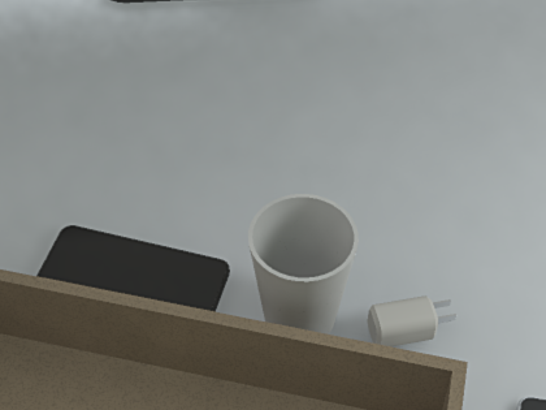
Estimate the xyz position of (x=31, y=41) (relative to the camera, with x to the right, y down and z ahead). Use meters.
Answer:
(-0.230, -0.156, 0.966)

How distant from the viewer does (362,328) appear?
763 mm

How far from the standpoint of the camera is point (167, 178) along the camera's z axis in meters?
0.856

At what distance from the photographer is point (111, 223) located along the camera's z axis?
826 mm

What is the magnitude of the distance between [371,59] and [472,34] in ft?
0.350

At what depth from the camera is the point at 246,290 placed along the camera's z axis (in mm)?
784

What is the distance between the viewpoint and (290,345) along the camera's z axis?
0.676 m

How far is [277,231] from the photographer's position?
731 millimetres

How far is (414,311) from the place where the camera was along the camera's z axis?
737 millimetres

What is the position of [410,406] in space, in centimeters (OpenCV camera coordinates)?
(9.4, 13.8, 70.0)

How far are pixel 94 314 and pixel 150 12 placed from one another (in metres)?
0.392

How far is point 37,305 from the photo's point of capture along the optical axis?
0.712 meters

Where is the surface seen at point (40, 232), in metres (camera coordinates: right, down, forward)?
(-0.186, 0.022, 0.819)

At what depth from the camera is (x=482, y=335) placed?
0.760 meters
